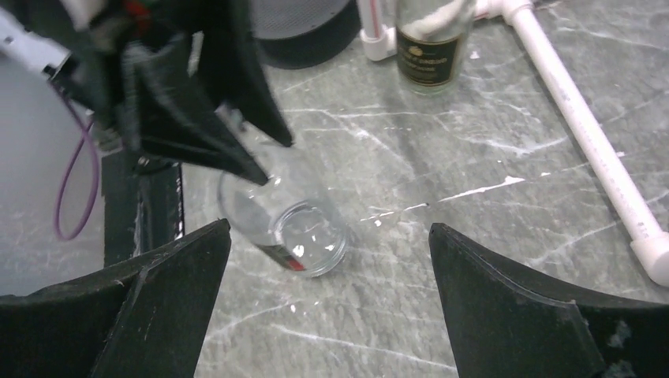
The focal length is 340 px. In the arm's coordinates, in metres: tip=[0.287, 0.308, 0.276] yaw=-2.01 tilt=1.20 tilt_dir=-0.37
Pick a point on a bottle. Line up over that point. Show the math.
Bottle: at (433, 21)
Spot straight below the gripper: (379, 275)
Offset right in the picture ≈ 0.073 m
Offset up in the picture ≈ 0.228 m
Picture right, in the arm's axes = (cos(yaw), sin(yaw)) = (cos(-2.01), sin(-2.01)) = (-0.425, -0.905)
Picture up, in the arm's axes = (-sin(yaw), cos(yaw)) = (0.905, -0.425)
Move = offset right × picture right + offset up × picture up = 0.073 × (-0.425, -0.905) + 0.228 × (0.905, -0.425) = (0.175, -0.163) m
Goal = tip + move = (0.287, 0.308) + (0.175, -0.163) = (0.462, 0.145) m
Distance to move = √(0.175² + (-0.163)²) = 0.239 m
Lined up to begin with (within 0.02 m)? 0.239 ≥ 0.02, so no
